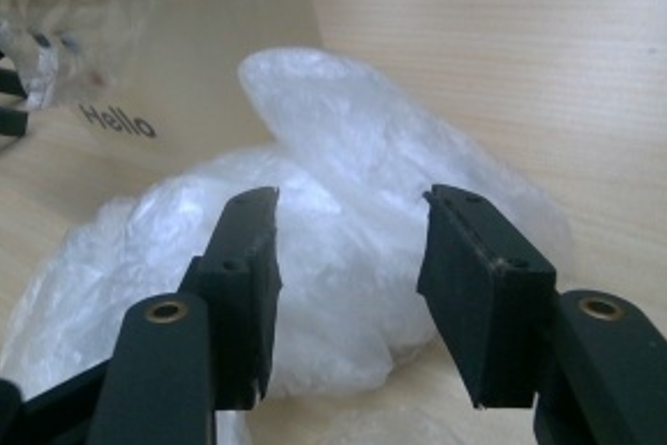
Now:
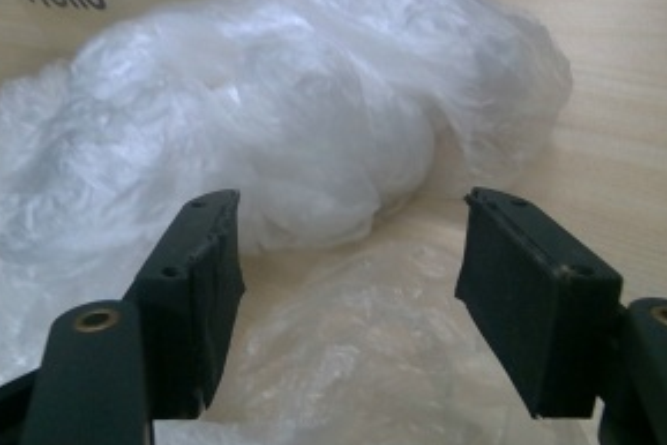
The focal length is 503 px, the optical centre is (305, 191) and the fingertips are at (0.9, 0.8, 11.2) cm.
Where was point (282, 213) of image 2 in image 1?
[306, 371]
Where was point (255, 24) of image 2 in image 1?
[285, 196]
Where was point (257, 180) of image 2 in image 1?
[287, 332]
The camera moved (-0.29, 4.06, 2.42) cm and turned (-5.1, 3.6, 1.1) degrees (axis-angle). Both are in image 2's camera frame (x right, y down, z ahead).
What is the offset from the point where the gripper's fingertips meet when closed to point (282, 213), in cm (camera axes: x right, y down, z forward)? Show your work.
Match in image 1: (306, 371)
Lens distortion: small
With the camera's turn undone = (306, 371) rotated by (5.1, -3.6, -1.1) degrees = (278, 322)
Parallax in y = 322 - 213 = 109 px
Pixels from centre = 322 - 191 = 131 px
Depth = (focal length * move down - pixels from centre * move ahead) / parallax = (503 * 4.06 - 131 * 2.42) / 109 = (2042.18 - 317.02) / 109 = 1725.16 / 109 = 15.8 cm
Right of the camera = (x - centre x) * depth / focal length = (282 - 305) * 15.8 / 503 = -0.7 cm
Down from the camera = (y - centre y) * depth / focal length = (213 - 191) * 15.8 / 503 = 0.7 cm
Offset = (right, down, depth) - fingertips = (-0.7, 0.7, 15.8) - (0.9, 0.8, 11.2) = (-1.6, -0.1, 4.6) cm
Is that point where the fingertips would close? no
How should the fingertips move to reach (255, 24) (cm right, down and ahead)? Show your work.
Match in image 1: (285, 196)
Lens distortion: small
With the camera's turn undone = (285, 196) rotated by (5.1, -3.6, -1.1) degrees = (253, 152)
Parallax in y = 152 - 24 = 128 px
Pixels from centre = 152 - 191 = -39 px
Depth = (focal length * move down - pixels from centre * move ahead) / parallax = (503 * 4.06 - (-39) * 2.42) / 128 = (2042.18 - (-94.38)) / 128 = 2136.56 / 128 = 16.7 cm
Right of the camera = (x - centre x) * depth / focal length = (255 - 305) * 16.7 / 503 = -1.7 cm
Down from the camera = (y - centre y) * depth / focal length = (24 - 191) * 16.7 / 503 = -5.5 cm
Offset = (right, down, depth) - fingertips = (-1.7, -5.5, 16.7) - (0.9, 0.8, 11.2) = (-2.6, -6.3, 5.5) cm
Is that point where the fingertips would close? no
